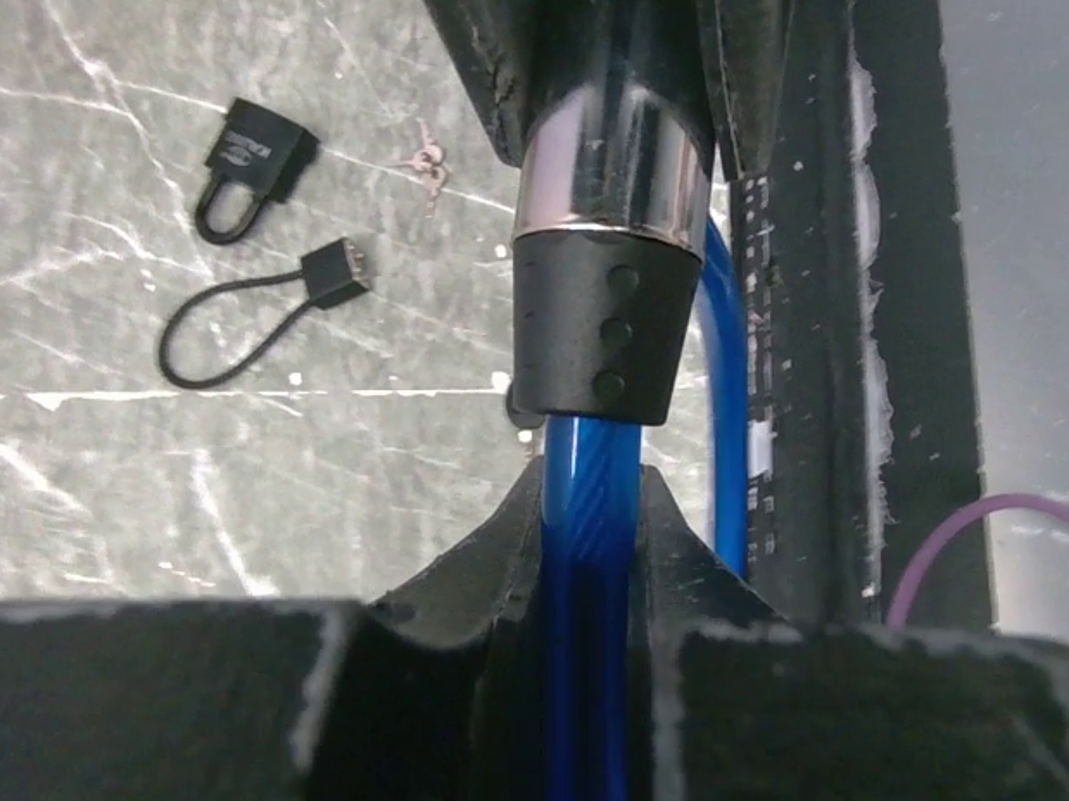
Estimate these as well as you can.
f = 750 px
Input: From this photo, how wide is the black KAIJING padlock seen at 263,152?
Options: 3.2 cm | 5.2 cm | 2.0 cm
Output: 5.2 cm
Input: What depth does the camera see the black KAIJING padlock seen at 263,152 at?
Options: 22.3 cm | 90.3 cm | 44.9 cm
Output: 44.9 cm
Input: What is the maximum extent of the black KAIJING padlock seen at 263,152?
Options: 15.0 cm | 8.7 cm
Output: 8.7 cm
